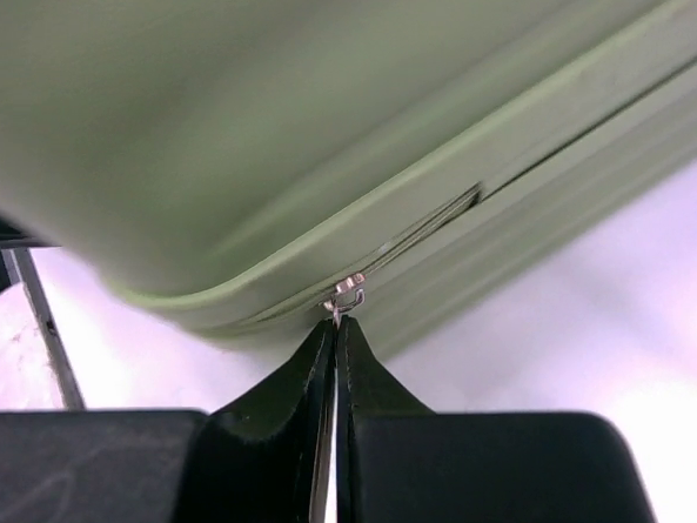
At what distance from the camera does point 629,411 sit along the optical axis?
19.7 cm

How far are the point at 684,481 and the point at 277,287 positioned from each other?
0.604 feet

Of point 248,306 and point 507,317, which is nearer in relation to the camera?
point 248,306

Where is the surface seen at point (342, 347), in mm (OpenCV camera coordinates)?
(-2, 22, 116)

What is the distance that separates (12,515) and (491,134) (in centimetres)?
10.3

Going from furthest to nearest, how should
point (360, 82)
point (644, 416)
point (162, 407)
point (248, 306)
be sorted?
point (162, 407), point (644, 416), point (248, 306), point (360, 82)

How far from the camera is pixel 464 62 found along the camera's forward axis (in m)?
0.091

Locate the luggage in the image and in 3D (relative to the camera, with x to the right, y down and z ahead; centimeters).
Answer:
(269, 126), at (-1.4, -2.4, 8.2)

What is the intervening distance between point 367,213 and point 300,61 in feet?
0.127

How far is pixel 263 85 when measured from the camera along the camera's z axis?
76mm

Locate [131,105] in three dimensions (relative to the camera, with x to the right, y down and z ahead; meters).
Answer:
(-0.032, -0.023, 0.070)

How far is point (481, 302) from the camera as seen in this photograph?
0.238 metres

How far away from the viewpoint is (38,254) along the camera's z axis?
36.3cm

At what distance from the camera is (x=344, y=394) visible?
0.089 metres

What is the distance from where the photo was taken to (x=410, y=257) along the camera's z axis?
0.447 feet

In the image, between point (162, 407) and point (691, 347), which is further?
point (162, 407)

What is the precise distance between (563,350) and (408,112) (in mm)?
168

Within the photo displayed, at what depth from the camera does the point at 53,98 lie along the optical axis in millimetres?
65
